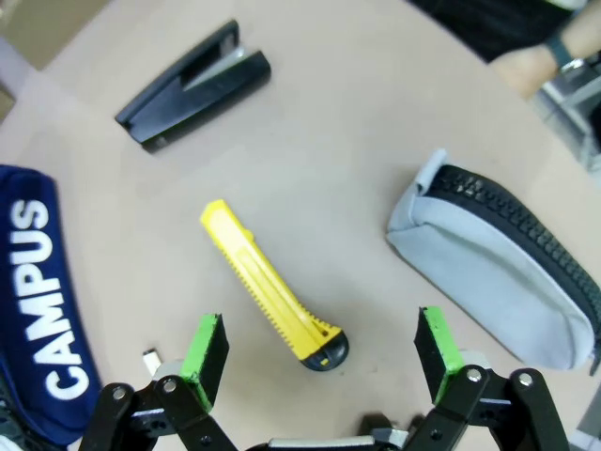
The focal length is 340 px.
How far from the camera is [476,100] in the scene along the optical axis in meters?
0.280

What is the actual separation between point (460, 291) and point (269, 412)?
173mm

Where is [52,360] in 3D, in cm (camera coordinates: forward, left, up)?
(19.0, 17.8, -9.1)

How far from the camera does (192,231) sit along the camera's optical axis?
243mm

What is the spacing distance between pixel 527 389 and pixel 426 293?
7.24 inches

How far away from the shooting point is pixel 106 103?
24.3 centimetres

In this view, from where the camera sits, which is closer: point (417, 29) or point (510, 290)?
point (510, 290)

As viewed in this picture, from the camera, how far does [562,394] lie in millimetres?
263

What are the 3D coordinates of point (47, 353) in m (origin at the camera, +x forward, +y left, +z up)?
(0.188, 0.181, -0.086)

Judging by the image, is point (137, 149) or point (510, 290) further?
point (137, 149)

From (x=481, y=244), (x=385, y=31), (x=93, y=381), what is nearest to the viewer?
(x=481, y=244)

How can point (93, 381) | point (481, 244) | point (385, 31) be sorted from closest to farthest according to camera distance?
point (481, 244) → point (93, 381) → point (385, 31)

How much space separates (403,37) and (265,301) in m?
0.267

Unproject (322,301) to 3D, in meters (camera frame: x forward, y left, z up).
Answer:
(0.248, -0.017, -0.049)

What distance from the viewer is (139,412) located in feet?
0.282

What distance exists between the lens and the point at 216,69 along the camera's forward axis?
0.231 m

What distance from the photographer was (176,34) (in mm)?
254

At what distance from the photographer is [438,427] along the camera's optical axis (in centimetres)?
7.1

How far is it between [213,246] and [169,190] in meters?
0.055

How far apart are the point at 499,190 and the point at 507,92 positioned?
18.9cm

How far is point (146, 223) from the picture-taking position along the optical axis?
9.43 inches

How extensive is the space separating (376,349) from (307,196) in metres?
0.127

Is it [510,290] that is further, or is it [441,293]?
[441,293]
